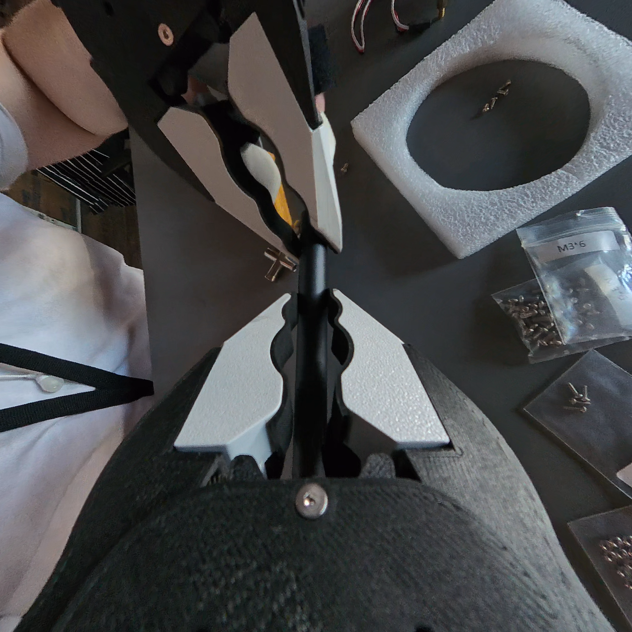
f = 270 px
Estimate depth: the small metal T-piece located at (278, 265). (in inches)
approximately 7.3 inches
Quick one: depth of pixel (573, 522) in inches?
approximately 4.6 inches
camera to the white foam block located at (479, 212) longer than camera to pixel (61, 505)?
no
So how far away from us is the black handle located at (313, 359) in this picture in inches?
approximately 5.5 inches
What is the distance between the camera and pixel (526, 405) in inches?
approximately 5.1 inches
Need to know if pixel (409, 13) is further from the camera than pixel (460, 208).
yes
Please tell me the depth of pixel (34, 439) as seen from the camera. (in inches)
approximately 7.2 inches
